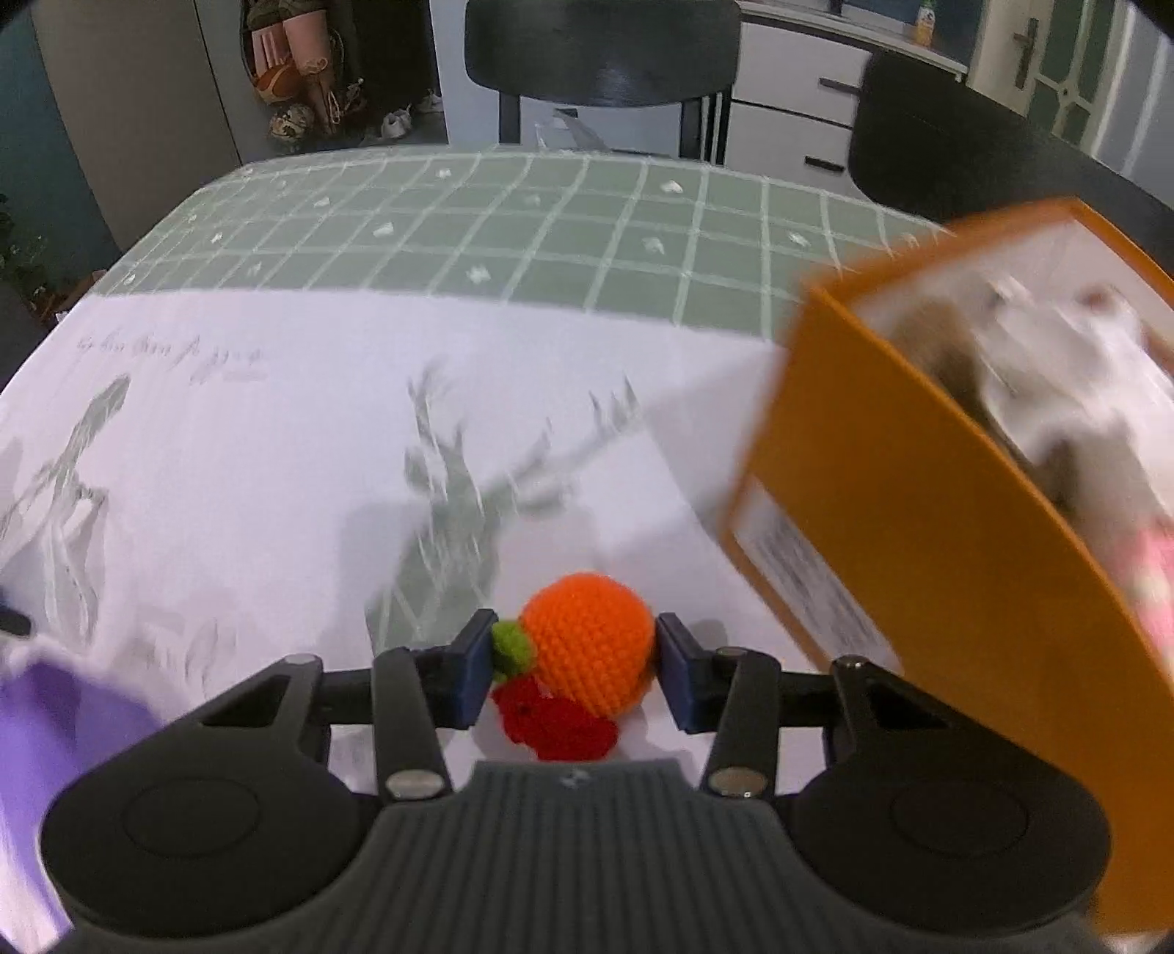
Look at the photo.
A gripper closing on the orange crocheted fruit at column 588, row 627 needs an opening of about 0.034 meters.
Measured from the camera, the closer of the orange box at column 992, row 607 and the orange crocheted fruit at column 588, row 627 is the orange box.
